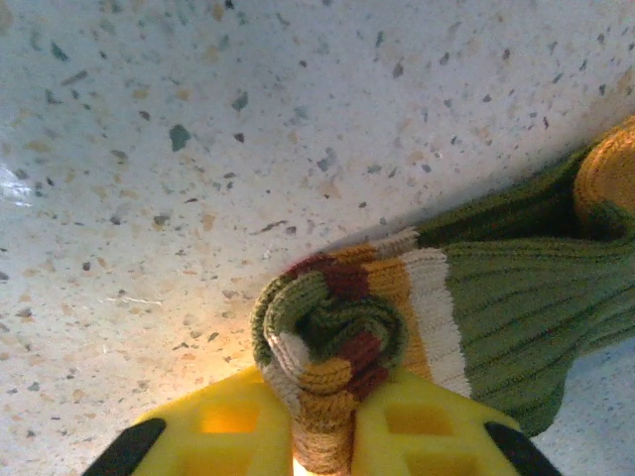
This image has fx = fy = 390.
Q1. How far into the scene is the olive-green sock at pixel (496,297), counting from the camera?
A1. 9.5 centimeters

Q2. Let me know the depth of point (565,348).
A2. 11.6 centimeters

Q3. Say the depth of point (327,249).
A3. 8.6 centimeters

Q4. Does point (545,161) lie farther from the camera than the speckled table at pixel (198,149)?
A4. Yes

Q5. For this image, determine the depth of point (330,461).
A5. 7.8 centimeters

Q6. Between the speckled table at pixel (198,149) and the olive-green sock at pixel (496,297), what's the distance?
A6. 7.7 centimeters

